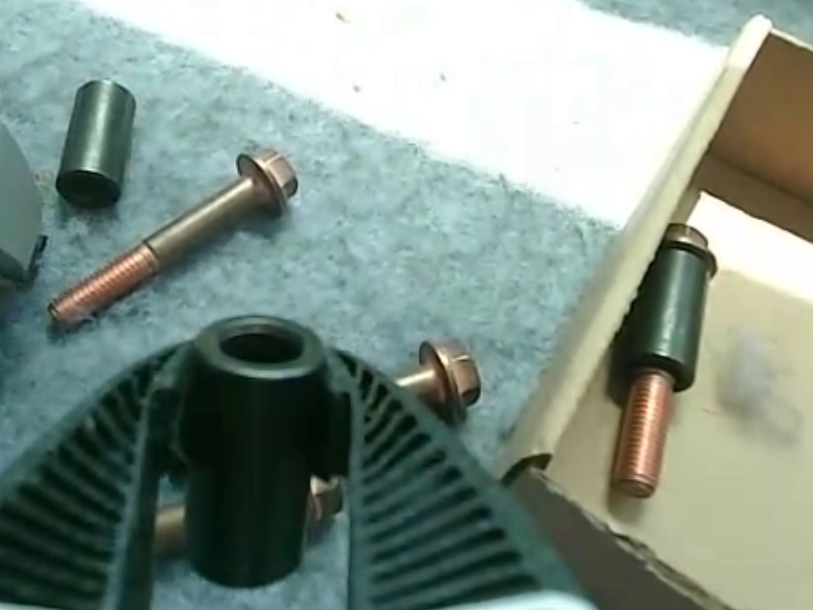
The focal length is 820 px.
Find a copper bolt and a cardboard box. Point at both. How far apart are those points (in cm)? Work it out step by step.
Copper bolt: pixel (267, 184), depth ≈ 22.6 cm
Cardboard box: pixel (739, 554), depth ≈ 18.9 cm
Gap in the image plane ≈ 14.0 cm
Depth gap = 22.6 - 18.9 = 3.7 cm
Total distance = √(gap in the image plane² + depth gap²) = √(14.0² + 3.7²) = 14.5 cm
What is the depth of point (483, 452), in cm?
20.0
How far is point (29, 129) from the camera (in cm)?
24.6
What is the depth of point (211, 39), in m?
0.276
